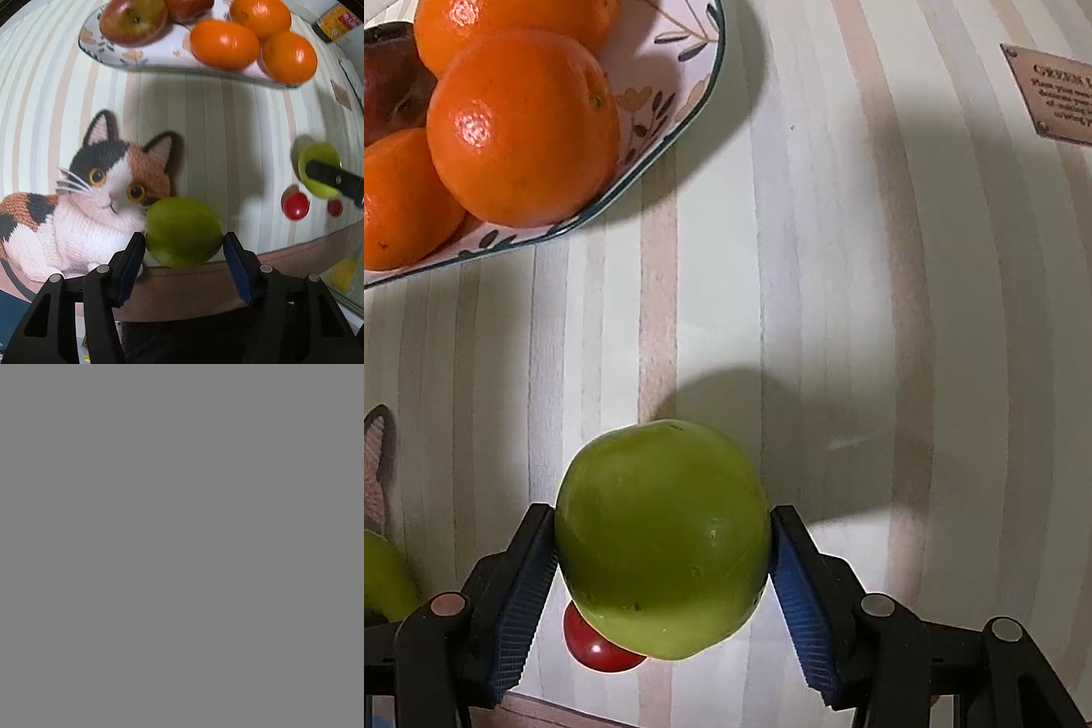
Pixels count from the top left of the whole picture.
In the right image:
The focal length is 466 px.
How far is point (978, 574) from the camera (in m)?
0.115
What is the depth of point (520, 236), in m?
0.140
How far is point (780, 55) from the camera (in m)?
0.140
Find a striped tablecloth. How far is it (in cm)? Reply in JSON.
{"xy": [889, 306], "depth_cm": 12.8}
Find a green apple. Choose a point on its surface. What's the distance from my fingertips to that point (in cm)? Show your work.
Where the fingertips would meet: pixel (664, 525), depth: about 12.9 cm
Green apple: pixel (661, 536), depth: about 9.0 cm
Ahead = object depth - fingertip depth = 9.0 - 12.9 = -3.9 cm
Right of the fingertips: about -0.1 cm
Down from the fingertips: about -0.9 cm
Distance = sqrt(ahead^2 + right^2 + down^2) = sqrt((-3.9)^2 + (-0.1)^2 + (-0.9)^2) = 4.0 cm
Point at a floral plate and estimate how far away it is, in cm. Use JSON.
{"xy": [664, 61], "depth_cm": 14.2}
